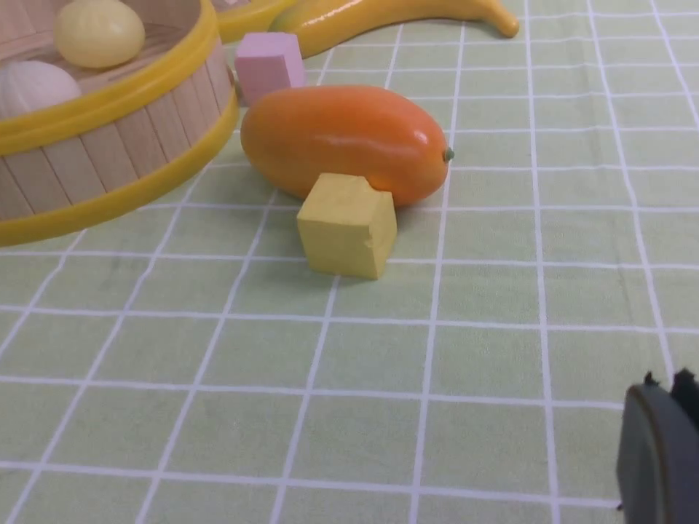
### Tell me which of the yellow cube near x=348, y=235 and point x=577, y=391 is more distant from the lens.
Probably the yellow cube near x=348, y=235.

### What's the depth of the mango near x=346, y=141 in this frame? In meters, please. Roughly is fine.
Approximately 0.32 m.

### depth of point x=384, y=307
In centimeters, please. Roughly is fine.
That's 31 cm.

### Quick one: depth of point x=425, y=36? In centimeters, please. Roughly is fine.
I'd estimate 50 cm.

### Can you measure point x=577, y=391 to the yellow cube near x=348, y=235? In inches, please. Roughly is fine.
The distance is about 5 in.

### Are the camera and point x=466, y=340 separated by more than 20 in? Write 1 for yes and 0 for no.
0

